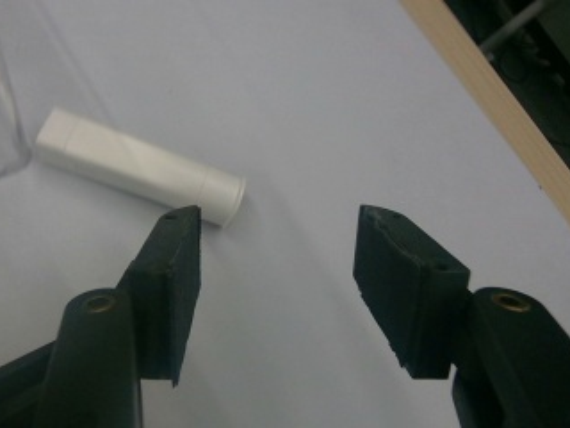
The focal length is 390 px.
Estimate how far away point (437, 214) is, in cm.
24.5
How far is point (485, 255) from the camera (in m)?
0.249
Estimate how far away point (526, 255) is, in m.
0.263
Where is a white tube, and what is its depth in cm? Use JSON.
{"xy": [84, 147], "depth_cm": 15.9}
